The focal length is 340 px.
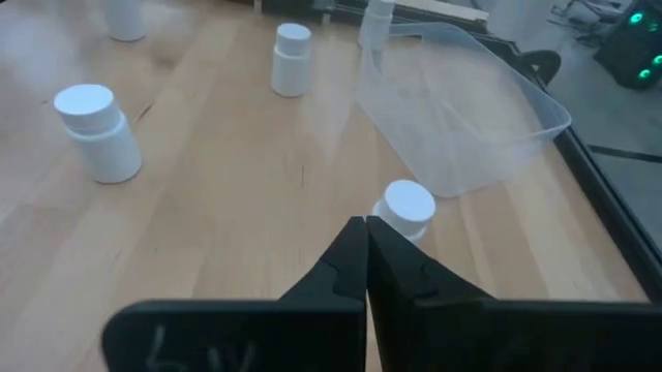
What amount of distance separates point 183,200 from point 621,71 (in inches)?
136.30

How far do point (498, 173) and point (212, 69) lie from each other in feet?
1.11

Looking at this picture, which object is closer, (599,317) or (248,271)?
(599,317)

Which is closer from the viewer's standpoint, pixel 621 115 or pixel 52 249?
pixel 52 249

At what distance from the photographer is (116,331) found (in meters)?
0.03

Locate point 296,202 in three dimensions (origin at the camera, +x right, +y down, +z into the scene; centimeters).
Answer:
(-2.9, 1.5, 29.2)

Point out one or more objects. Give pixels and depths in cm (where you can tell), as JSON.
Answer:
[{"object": "standing bottle", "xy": [403, 208], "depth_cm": 22.1}, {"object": "see-through basket", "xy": [471, 107]}]

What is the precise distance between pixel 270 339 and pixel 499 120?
0.43m

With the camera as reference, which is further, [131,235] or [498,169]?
[498,169]

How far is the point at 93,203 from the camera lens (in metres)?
0.26

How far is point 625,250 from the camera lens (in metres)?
0.32

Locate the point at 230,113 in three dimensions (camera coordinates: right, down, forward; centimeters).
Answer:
(-10.4, -7.5, 35.0)

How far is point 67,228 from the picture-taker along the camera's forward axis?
0.24 metres

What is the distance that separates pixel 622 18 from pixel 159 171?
368.2 cm

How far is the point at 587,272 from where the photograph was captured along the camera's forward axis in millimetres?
298

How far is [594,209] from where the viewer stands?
0.36 m

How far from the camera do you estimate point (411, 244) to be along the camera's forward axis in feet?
0.28

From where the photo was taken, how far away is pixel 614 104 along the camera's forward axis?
236.2 cm
